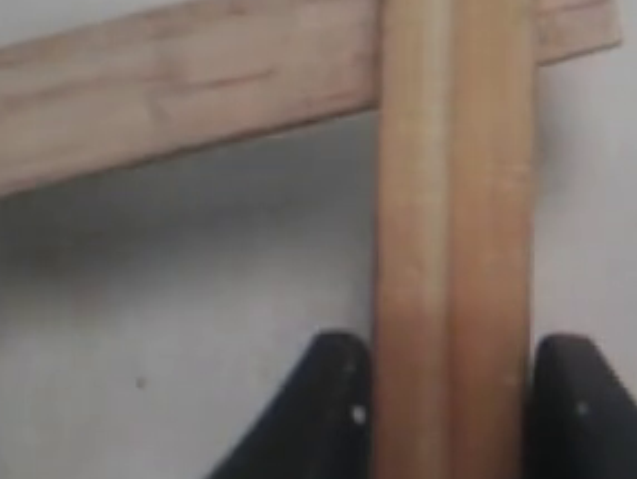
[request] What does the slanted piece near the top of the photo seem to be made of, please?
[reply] It seems to be made of wood, as it has visible grain marks.
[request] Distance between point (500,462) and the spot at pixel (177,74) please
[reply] 5.6cm
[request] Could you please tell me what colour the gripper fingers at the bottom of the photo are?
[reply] Black
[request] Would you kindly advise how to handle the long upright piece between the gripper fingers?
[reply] Please grip it gently but firmly by its sides and move it slowly so that it doesn't knock the piece lying across it.
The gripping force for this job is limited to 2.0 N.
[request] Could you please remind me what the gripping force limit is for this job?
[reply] The gripping force limit for this job is 2.0 N.
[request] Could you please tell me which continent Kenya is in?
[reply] Kenya is in Africa.
